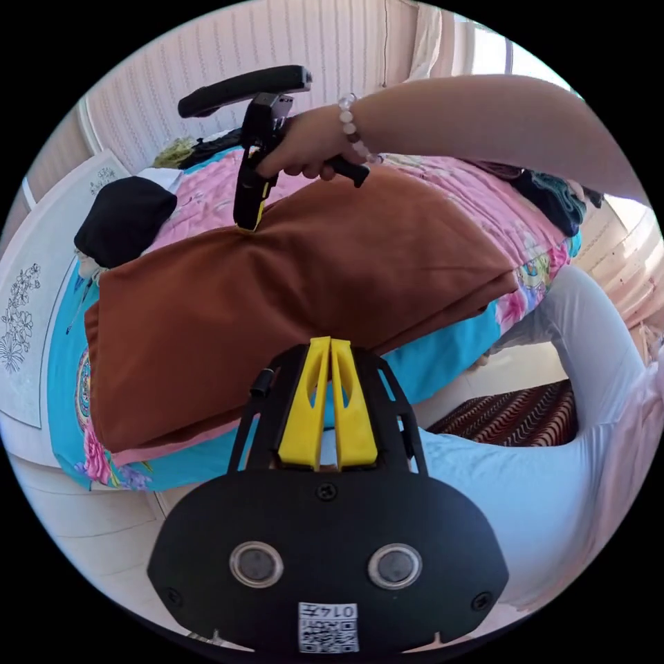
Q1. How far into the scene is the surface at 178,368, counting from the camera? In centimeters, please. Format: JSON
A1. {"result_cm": 13.7}

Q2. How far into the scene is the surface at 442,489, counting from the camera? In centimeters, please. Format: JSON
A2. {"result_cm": 4.4}

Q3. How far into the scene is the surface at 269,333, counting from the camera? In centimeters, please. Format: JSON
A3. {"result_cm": 16.3}

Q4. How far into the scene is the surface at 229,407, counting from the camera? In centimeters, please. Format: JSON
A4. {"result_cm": 15.4}

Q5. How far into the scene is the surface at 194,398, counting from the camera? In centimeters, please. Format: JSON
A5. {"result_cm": 14.1}

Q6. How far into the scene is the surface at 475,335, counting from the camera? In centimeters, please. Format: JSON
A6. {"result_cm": 23.3}

